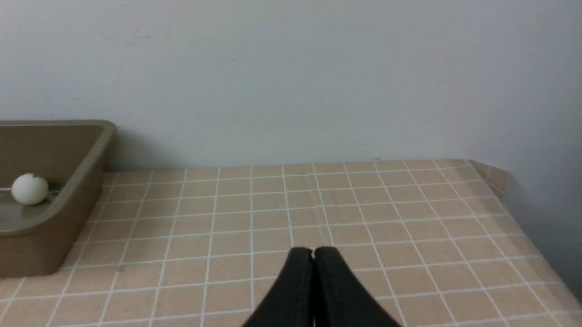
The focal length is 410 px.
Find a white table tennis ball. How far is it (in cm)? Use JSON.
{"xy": [31, 185], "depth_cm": 52.6}
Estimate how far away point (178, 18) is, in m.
0.521
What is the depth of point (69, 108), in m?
0.576
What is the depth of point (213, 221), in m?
0.522
